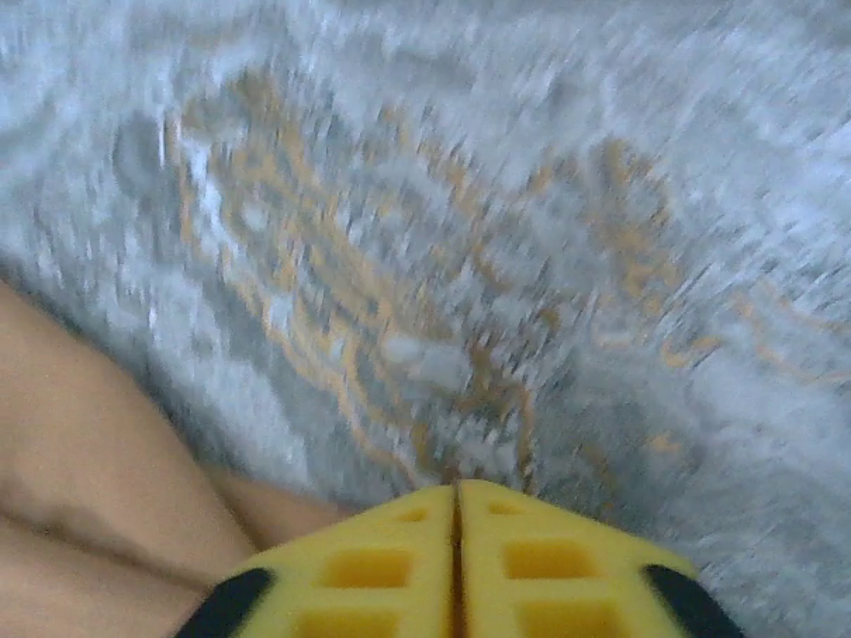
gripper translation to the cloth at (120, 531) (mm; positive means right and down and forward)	-57, 2, -3
